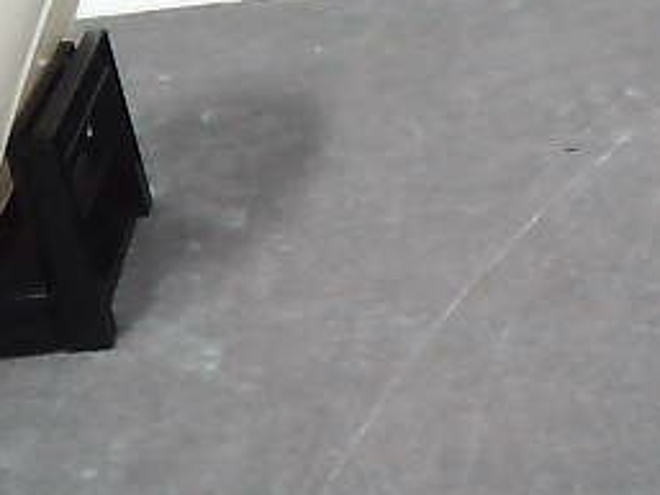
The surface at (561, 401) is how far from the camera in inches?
13.5 inches

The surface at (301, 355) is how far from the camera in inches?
15.3 inches

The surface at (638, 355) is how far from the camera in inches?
14.1 inches

